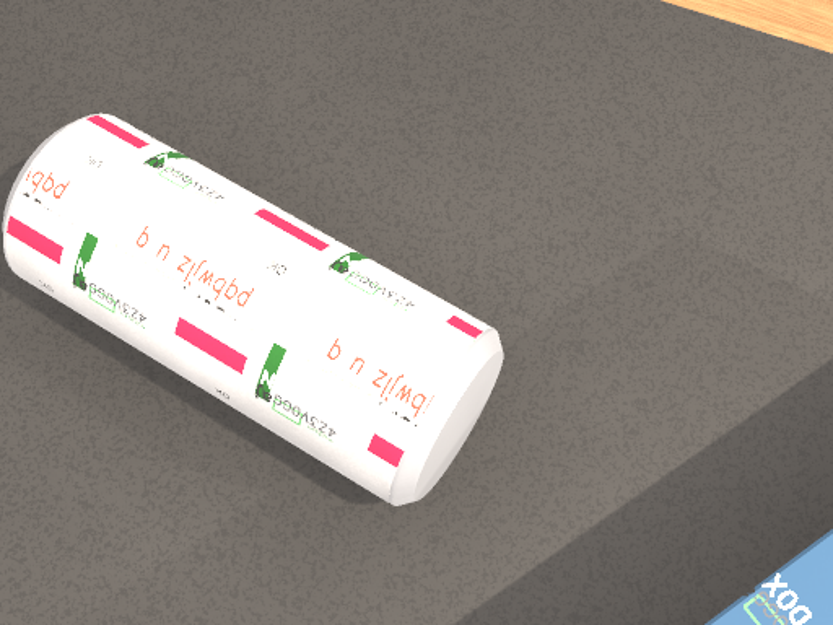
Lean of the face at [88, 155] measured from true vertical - 80°
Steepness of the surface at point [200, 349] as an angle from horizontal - 57°
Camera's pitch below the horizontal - 65°
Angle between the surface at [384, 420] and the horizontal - 36°
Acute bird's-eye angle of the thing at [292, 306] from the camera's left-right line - 32°
